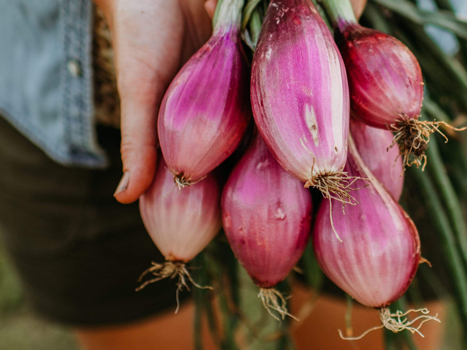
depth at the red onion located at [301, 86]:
52.3 cm
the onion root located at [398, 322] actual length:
6.1 cm
